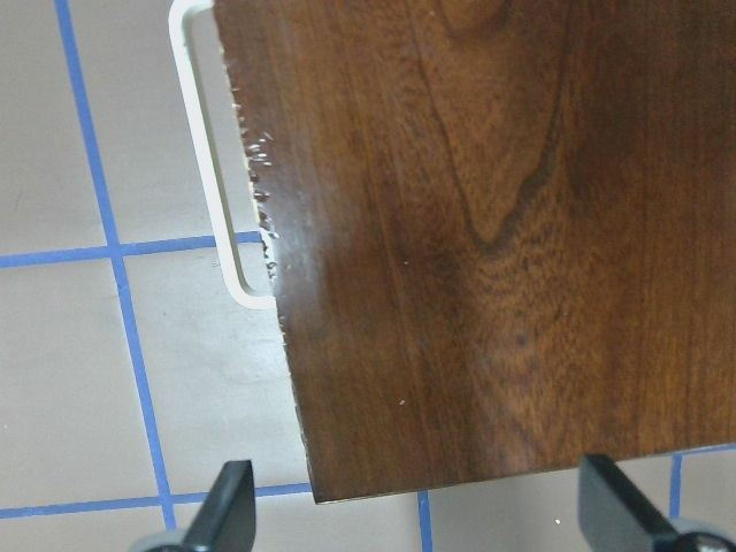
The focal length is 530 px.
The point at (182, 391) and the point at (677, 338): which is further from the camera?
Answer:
point at (182, 391)
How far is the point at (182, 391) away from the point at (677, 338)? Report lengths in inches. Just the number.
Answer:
15.5
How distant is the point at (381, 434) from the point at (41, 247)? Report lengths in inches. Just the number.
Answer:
13.9
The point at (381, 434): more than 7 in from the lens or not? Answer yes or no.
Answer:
Yes.
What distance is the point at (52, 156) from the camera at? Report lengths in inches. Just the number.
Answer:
17.0
